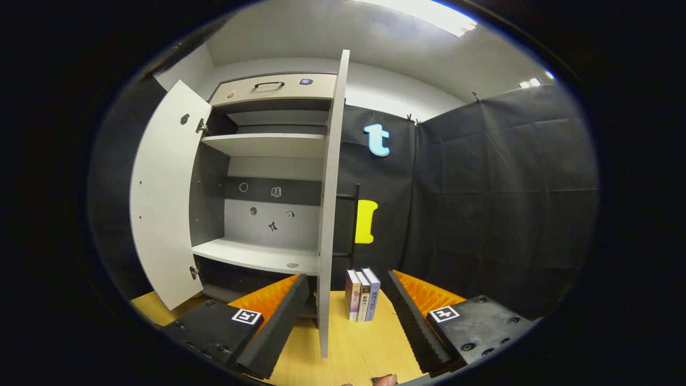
Which is nearest the camera out of the point at (336, 292) and the point at (378, 224)? point at (336, 292)
Which is nearer to the camera, would you say: the point at (446, 233) or the point at (363, 136)? point at (446, 233)
Could you estimate how far the point at (248, 126) is from the camera? In cm, please. A rough figure will do. Digits only. 70
